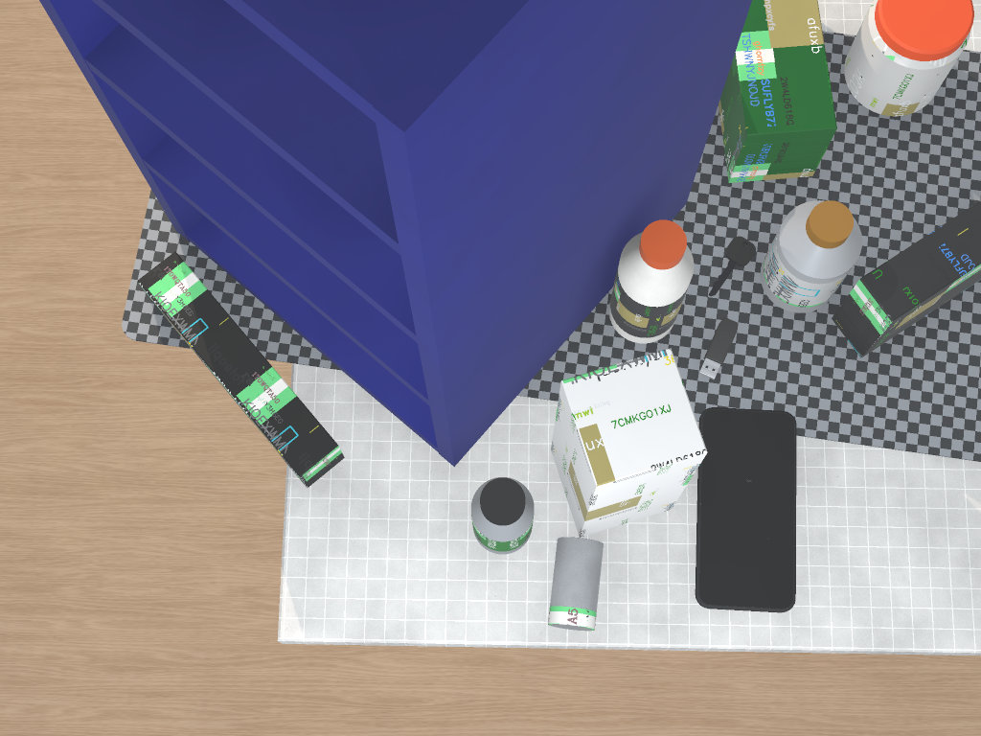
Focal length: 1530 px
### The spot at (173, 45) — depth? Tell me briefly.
It's about 70.5 cm away.

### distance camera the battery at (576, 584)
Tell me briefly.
Looks like 106.0 cm.

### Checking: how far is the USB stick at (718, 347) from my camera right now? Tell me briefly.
Estimated at 112.5 cm.

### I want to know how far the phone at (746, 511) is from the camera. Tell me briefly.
Close to 109.5 cm.

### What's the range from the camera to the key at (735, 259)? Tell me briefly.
The key at (735, 259) sits about 114.9 cm away.

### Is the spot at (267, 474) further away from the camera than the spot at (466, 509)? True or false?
true

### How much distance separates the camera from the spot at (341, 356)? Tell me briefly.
Looks like 112.0 cm.

